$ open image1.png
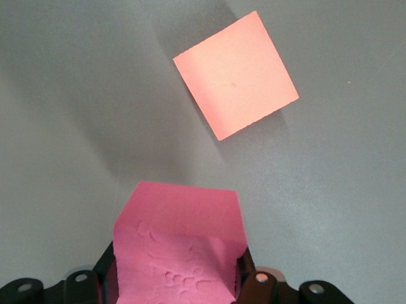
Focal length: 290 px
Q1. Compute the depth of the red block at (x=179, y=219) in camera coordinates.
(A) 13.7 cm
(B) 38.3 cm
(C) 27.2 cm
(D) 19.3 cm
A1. A

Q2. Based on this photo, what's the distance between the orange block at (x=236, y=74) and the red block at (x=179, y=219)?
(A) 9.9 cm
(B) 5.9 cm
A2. A

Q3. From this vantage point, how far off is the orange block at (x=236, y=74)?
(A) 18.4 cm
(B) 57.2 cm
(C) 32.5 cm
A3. A

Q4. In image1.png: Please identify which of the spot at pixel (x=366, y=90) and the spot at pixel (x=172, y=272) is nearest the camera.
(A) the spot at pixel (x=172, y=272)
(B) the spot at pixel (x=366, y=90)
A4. A

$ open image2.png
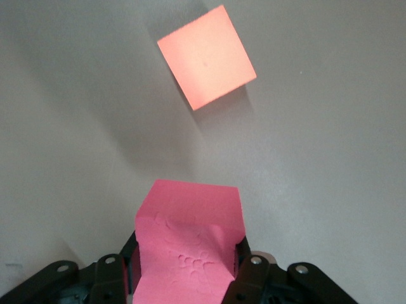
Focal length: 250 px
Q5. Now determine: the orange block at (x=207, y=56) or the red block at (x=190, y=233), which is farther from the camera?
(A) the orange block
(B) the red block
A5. A

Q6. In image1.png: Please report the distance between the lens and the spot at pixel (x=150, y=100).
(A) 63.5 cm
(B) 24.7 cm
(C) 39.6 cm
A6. B

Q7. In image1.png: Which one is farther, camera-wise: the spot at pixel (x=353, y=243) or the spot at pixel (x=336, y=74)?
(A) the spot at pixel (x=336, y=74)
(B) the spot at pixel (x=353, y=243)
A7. B

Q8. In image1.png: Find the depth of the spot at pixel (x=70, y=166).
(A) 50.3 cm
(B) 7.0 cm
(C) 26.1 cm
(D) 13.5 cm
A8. C

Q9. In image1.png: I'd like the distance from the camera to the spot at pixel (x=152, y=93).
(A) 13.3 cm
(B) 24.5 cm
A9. B

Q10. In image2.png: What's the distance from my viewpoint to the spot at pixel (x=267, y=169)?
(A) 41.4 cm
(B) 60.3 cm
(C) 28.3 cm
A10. C

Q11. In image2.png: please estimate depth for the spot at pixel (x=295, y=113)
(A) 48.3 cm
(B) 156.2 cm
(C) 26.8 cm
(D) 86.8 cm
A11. C

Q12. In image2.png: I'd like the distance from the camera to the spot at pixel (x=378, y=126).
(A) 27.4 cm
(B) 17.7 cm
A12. A

